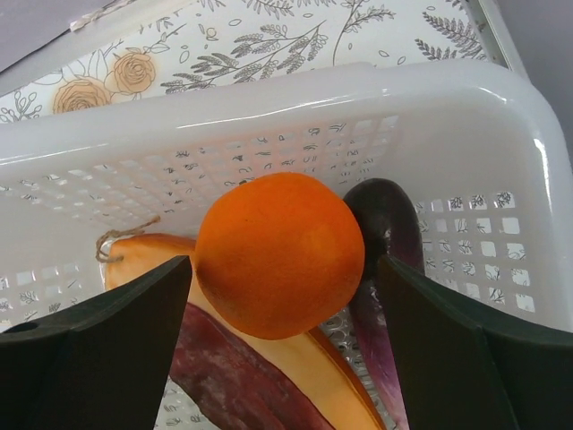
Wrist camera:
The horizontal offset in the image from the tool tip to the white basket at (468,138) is 7.3 cm right.
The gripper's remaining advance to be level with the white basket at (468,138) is 3.2 cm.
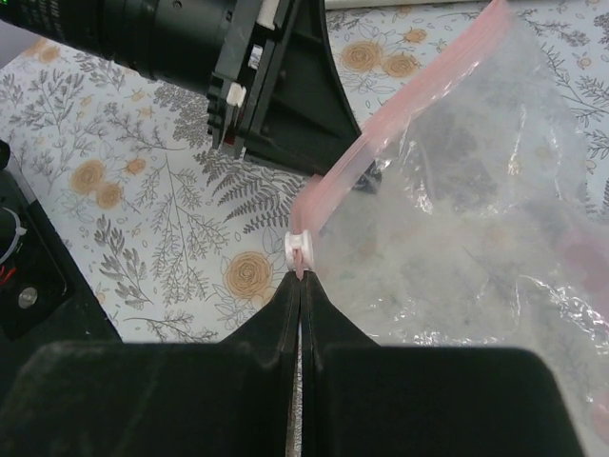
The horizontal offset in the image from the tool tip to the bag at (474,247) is 12.7 cm right.
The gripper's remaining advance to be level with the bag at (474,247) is 8.9 cm.
